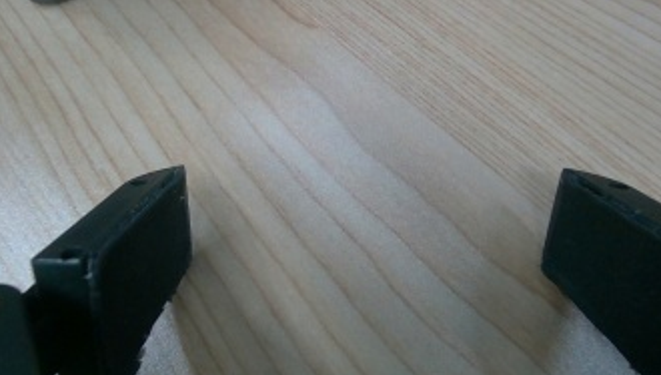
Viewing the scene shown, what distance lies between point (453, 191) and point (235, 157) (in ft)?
0.211

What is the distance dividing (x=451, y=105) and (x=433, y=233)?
0.143 ft

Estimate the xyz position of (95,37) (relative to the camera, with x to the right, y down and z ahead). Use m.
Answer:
(-0.082, -0.052, 0.147)

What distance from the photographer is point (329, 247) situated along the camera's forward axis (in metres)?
0.118

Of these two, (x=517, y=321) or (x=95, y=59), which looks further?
(x=95, y=59)

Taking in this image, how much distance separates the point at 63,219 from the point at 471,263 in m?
0.112

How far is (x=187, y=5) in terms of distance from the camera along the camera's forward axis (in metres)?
0.155

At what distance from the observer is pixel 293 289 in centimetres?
11.3

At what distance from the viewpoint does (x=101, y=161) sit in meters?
0.127

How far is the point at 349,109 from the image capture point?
137 mm

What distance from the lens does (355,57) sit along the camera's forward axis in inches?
5.75

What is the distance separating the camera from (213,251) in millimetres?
117

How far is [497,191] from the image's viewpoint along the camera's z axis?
0.125m

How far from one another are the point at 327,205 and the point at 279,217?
14mm

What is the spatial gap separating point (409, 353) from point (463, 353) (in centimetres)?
1.3

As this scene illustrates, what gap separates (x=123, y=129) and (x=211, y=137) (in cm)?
2.8

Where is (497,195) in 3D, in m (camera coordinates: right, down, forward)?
(0.048, 0.002, 0.125)

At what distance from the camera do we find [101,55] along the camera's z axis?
0.144 metres

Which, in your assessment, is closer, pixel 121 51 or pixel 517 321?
pixel 517 321

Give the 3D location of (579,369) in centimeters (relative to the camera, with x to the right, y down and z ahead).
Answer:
(6.0, 4.4, 10.6)

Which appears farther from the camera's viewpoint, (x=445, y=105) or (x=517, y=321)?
(x=445, y=105)
